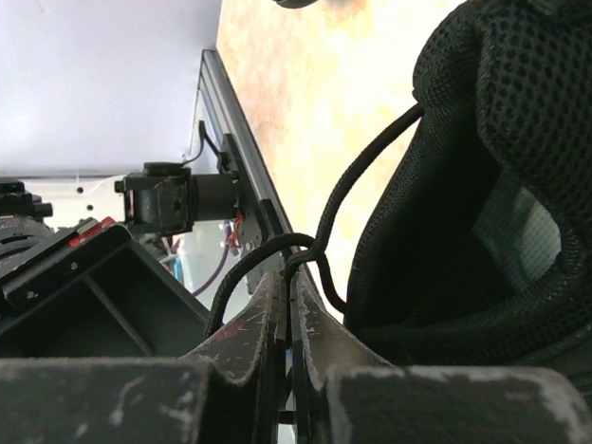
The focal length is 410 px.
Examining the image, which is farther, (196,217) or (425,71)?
(196,217)

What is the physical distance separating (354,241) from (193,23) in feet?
1.753

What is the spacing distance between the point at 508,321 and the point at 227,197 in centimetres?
46.3

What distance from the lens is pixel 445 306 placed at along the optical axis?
5.23 inches

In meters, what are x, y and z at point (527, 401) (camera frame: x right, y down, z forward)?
(0.018, 0.014, 0.031)

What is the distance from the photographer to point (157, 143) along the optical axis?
32.55 inches

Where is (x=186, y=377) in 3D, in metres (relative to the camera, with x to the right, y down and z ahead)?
(-0.009, 0.012, 0.033)

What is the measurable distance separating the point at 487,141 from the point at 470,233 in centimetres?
9.0

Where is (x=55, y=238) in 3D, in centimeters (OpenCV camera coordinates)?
(-10.1, 0.7, 17.2)

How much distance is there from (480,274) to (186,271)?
2.708ft

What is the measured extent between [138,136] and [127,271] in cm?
70.0

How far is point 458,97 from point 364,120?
21.7 cm

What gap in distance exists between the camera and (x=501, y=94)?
6.5 centimetres

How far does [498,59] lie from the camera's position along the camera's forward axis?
0.065m

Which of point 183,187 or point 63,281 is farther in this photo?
point 183,187

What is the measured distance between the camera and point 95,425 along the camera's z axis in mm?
30

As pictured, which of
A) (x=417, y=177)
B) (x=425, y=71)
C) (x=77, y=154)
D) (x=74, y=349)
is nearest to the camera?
(x=425, y=71)

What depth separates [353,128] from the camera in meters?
0.312

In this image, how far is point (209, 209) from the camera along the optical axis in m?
0.525

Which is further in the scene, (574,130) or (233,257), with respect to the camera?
(233,257)

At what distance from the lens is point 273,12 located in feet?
1.417

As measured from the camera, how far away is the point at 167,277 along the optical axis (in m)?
0.161

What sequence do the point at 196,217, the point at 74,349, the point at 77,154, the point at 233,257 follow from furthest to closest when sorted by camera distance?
the point at 77,154 → the point at 233,257 → the point at 196,217 → the point at 74,349
